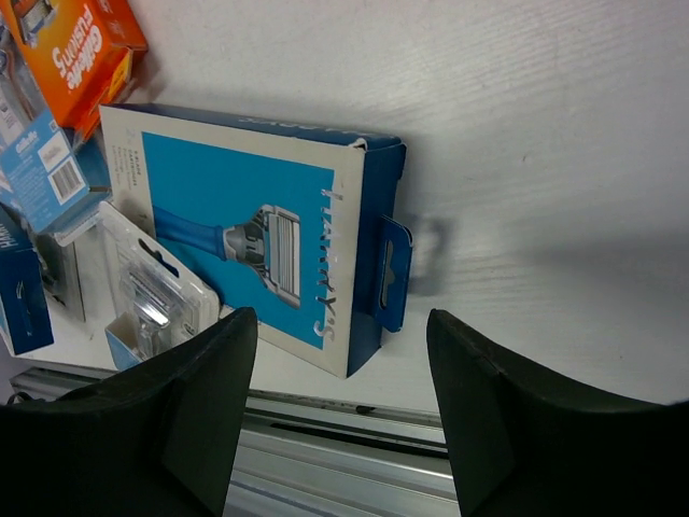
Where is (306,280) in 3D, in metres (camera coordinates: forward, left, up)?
(0.205, 0.017, -0.011)

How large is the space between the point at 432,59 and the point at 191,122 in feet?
0.402

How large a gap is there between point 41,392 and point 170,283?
50.4 centimetres

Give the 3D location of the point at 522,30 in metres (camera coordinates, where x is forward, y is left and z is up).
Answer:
(0.152, -0.065, 0.082)

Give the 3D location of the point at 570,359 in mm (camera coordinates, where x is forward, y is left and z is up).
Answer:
(179, -97, -43)

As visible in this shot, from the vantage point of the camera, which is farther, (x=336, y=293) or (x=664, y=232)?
(x=336, y=293)

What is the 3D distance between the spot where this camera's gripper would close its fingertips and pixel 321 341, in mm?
66

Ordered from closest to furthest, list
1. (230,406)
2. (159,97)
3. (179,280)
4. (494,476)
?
(494,476) → (230,406) → (179,280) → (159,97)

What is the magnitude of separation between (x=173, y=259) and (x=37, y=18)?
0.640 feet

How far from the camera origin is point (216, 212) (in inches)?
8.93

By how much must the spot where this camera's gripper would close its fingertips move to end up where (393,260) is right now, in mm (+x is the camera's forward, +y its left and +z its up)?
(35, -25, 17)

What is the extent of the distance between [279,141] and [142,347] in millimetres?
203

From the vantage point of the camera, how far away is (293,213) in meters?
0.197

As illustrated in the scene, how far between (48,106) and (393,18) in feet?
0.884

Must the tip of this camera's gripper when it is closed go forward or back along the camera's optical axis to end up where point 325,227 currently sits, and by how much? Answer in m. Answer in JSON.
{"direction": "forward", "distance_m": 0.039}

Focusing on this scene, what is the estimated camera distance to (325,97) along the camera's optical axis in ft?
0.674

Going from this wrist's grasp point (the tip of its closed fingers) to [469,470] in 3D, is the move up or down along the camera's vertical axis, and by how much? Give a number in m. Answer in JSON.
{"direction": "down", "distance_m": 0.030}

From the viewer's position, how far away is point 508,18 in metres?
0.153

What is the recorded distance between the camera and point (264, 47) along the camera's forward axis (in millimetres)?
216

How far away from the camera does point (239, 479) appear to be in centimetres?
36.7

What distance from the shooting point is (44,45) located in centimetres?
28.5

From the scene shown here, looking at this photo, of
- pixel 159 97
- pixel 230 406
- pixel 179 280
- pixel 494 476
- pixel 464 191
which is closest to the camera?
pixel 494 476

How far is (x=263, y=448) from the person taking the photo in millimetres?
332

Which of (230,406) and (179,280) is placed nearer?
(230,406)

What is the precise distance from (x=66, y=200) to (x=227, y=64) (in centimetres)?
18.3

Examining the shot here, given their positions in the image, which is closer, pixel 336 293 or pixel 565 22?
pixel 565 22

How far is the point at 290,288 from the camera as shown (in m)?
0.213
